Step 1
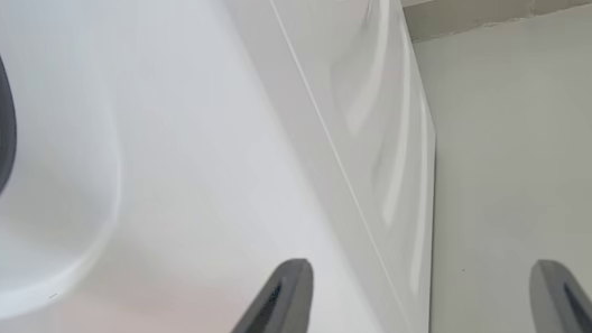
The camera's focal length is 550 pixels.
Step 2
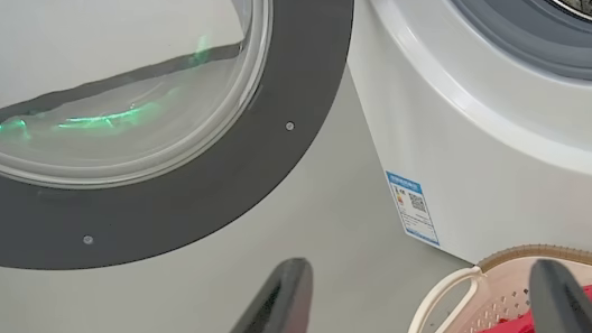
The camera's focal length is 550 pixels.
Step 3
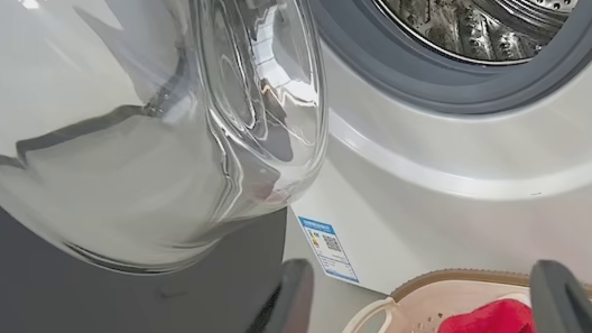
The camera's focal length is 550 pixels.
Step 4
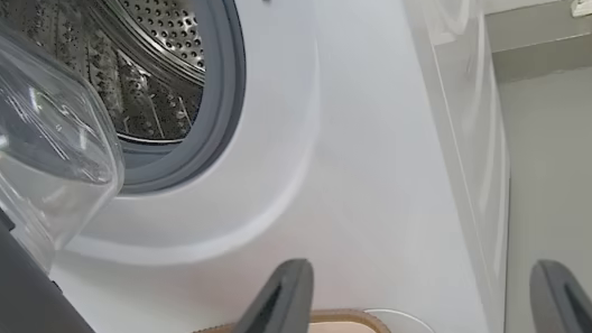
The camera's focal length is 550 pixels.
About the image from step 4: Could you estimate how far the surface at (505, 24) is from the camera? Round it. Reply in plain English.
The scene depth at the surface at (505, 24) is 113cm.
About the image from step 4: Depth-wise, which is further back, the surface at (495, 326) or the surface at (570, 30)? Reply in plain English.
Between the surface at (495, 326) and the surface at (570, 30), the one lying at greater depth is the surface at (570, 30).
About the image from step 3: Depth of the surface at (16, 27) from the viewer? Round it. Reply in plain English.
From the lens, the surface at (16, 27) is about 24cm away.
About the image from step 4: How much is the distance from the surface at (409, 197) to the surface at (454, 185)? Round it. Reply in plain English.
distance from the surface at (409, 197) to the surface at (454, 185) is roughly 4cm
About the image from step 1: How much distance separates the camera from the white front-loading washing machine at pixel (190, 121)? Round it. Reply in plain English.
The depth of the white front-loading washing machine at pixel (190, 121) is 29cm.
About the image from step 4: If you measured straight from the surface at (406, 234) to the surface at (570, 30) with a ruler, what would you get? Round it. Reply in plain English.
A straight line from the surface at (406, 234) to the surface at (570, 30) would be 77cm long.
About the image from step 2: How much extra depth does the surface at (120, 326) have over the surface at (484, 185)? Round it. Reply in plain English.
Along the viewing axis, the surface at (120, 326) lies beyond the surface at (484, 185) by 28cm.
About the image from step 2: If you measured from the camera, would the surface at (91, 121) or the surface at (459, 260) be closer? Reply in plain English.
The nearer to the camera, of the surface at (91, 121) and the surface at (459, 260), is the surface at (91, 121).
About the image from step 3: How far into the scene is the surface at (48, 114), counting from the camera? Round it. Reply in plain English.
The scene depth at the surface at (48, 114) is 25cm.
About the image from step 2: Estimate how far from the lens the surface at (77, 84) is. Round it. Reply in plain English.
The image puts the surface at (77, 84) at a depth of 47cm.
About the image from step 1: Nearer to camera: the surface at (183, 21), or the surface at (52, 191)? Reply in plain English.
Measured from the camera, the closer of the surface at (183, 21) and the surface at (52, 191) is the surface at (183, 21).
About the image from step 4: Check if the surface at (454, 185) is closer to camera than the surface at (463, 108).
Yes.
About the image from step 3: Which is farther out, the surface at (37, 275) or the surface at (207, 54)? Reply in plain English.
Between the surface at (37, 275) and the surface at (207, 54), the more distant from the lens is the surface at (207, 54).
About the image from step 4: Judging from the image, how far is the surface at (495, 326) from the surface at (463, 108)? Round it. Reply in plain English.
The straight-line distance between the surface at (495, 326) and the surface at (463, 108) is 22cm.
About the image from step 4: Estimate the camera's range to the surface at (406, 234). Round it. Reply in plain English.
By my estimate, the surface at (406, 234) is 47cm from the camera.
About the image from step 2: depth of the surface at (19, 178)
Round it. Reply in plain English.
The surface at (19, 178) appears at a camera distance of 47cm.
